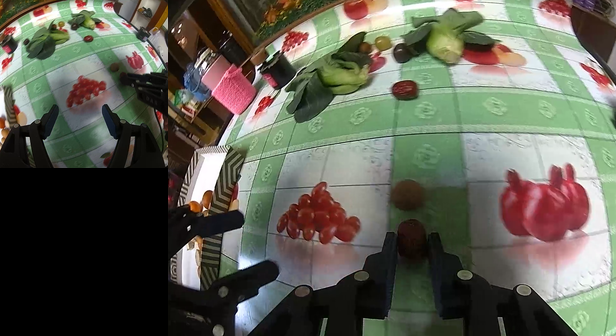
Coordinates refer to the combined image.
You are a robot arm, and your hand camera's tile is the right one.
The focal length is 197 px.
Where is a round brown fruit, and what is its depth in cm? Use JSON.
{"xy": [408, 195], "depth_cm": 12.8}
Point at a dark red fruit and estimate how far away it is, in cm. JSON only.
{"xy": [412, 238], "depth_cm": 11.7}
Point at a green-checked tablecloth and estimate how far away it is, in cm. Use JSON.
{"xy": [469, 118], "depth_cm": 16.3}
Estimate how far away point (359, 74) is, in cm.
18.9
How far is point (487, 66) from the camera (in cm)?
18.8
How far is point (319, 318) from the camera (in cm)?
6.2
